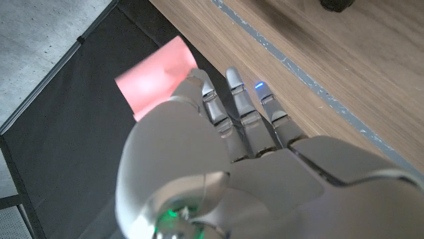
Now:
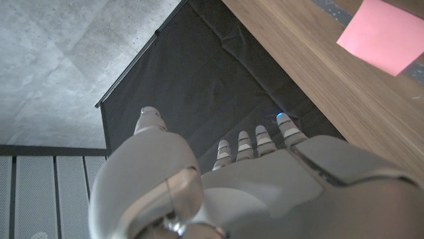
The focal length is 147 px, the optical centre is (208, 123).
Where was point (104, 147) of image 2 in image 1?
[14, 193]
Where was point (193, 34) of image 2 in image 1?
[130, 44]
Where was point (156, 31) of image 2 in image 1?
[78, 38]
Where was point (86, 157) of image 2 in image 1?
out of view
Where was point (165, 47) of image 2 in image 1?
[95, 58]
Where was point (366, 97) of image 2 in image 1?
[291, 105]
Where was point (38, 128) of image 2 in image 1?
out of view
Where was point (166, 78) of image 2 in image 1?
[102, 95]
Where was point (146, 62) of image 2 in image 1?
[69, 77]
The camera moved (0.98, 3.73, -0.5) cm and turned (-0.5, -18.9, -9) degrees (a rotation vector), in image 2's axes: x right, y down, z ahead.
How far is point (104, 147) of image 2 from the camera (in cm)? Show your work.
In image 1: (14, 193)
Lens distortion: small, but non-square pixels can throw off triangulation
Depth: about 143.0 cm
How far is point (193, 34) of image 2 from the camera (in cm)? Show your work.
In image 1: (130, 44)
Lens distortion: small, but non-square pixels can throw off triangulation
Depth: about 69.3 cm
